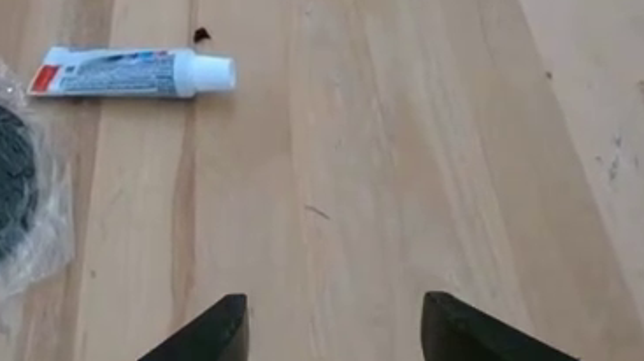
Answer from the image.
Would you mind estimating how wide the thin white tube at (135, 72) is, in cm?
2.5
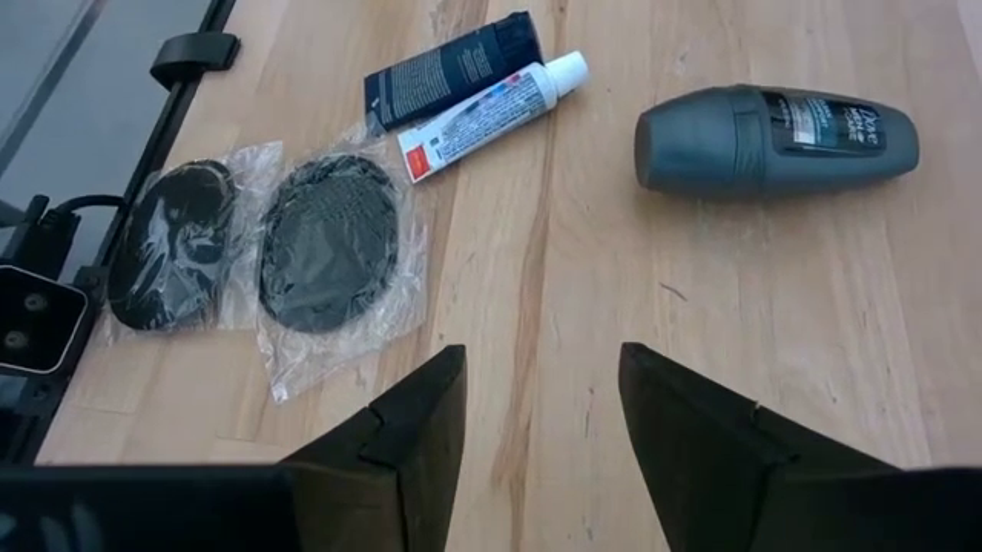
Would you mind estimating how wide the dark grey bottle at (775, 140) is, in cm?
4.1
